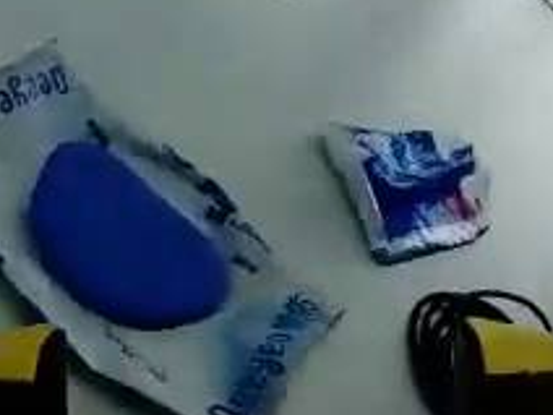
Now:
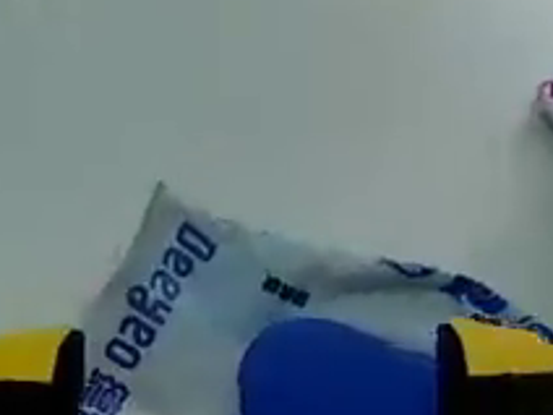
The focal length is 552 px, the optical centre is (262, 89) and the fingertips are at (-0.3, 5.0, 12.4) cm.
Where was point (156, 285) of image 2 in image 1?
[27, 84]
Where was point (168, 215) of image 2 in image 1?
[50, 57]
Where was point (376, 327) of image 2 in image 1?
[148, 180]
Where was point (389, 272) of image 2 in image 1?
[167, 155]
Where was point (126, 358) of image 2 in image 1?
out of view
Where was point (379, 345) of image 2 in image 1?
[146, 189]
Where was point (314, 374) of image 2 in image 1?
[93, 178]
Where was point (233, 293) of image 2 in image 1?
[67, 117]
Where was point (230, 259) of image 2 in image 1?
[74, 100]
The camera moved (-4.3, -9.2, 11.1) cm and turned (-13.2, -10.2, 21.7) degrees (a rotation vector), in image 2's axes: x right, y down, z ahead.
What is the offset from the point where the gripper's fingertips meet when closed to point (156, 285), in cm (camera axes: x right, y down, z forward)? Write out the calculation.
Match in image 1: (27, 84)
Lens distortion: noticeable, but triangulation still works here
Without the rotation = (27, 84) rotated by (13.2, 10.2, -21.7) degrees = (123, 28)
Parallax in y = 28 - 285 = -257 px
Pixels from centre = 28 - 89 = -61 px
Depth = (focal length * move down - pixels from centre * move ahead) / parallax = (552 * (-9.2) - (-61) * 11.1) / (-257) = (-5078.4 - (-677.1)) / (-257) = -4401.3 / (-257) = 17.1 cm
Right of the camera ~ -3.5 cm
Down from the camera ~ 6.5 cm
From the fingertips = (right, down, depth) - fingertips = (-3.5, 6.5, 17.1) - (-0.3, 5.0, 12.4) = (-3.2, 1.5, 4.7) cm
Between the fingers? no
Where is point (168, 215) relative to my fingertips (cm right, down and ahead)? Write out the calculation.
Match in image 1: (50, 57)
Lens distortion: noticeable, but triangulation still works here
Without the rotation = (50, 57) rotated by (13.2, 10.2, -21.7) degrees = (131, -5)
Parallax in y = -5 - 215 = -220 px
Pixels from centre = -5 - 89 = -94 px
Depth = (focal length * move down - pixels from centre * move ahead) / parallax = (552 * (-9.2) - (-94) * 11.1) / (-220) = (-5078.4 - (-1043.4)) / (-220) = -4035 / (-220) = 18.3 cm
Right of the camera = (x - centre x) * depth / focal length = (168 - 262) * 18.3 / 552 = -3.1 cm
Down from the camera = (y - centre y) * depth / focal length = (215 - 89) * 18.3 / 552 = 4.2 cm
From the fingertips = (right, down, depth) - fingertips = (-3.1, 4.2, 18.3) - (-0.3, 5.0, 12.4) = (-2.8, -0.8, 5.9) cm
Between the fingers? no
